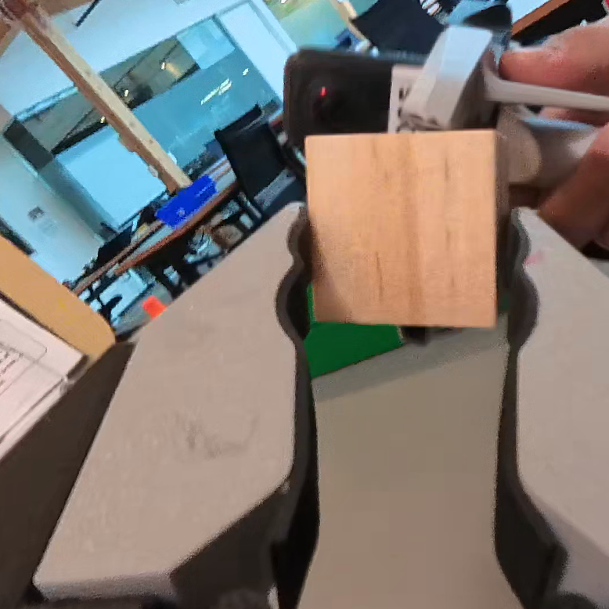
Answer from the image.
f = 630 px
Prompt: Is the point at (531, 355) nearer than 5.3 cm to the camera or not?
A) No B) Yes
Response: A

Prompt: Tell me by how much the point at (441, 392) is farther from the camera than the point at (194, 592).
A) 34.1 cm B) 66.5 cm C) 17.5 cm
Response: A

Prompt: Compare the point at (42, 428) with the point at (532, 172): which one is closer to the camera?
A) the point at (42, 428) B) the point at (532, 172)
Response: A

Prompt: How far off is the point at (546, 556) from whoever took this picture?
A) 4.4 cm B) 10.7 cm C) 6.8 cm
Response: C

Prompt: How distant is the point at (531, 355) from the point at (546, 556)?
A) 2.9 cm B) 0.9 cm C) 5.3 cm D) 1.6 cm
Response: A

